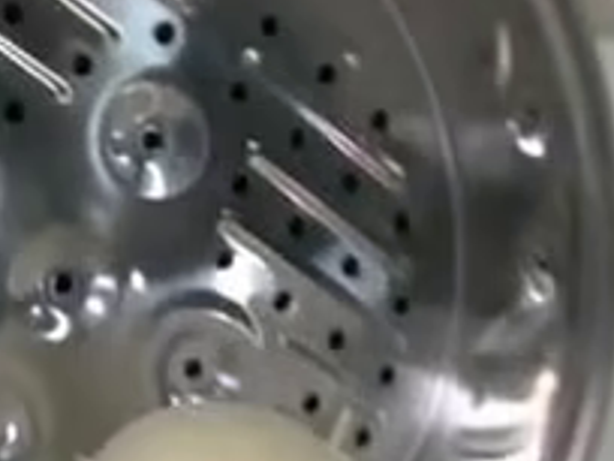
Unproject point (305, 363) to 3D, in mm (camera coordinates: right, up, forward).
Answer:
(-1, -45, 333)

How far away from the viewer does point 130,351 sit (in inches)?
11.97

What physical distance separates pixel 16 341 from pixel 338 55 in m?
0.14

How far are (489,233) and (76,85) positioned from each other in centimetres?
14.6

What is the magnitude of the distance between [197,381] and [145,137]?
3.11 inches

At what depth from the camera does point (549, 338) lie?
317 mm

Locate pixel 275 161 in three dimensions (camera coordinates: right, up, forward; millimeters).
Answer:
(-11, 22, 325)

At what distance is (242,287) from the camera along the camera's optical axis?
0.32 meters

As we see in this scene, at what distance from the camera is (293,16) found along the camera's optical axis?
1.067ft

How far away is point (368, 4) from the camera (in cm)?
33.6

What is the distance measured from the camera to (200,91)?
31.1 centimetres

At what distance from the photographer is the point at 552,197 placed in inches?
12.47

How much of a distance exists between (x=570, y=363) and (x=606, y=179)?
0.06 metres

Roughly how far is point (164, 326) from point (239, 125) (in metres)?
0.07

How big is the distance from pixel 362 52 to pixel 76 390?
144mm

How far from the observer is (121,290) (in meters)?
0.30

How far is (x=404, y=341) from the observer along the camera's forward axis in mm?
350

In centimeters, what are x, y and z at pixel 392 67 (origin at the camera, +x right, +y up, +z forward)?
(2.7, 5.3, 34.1)
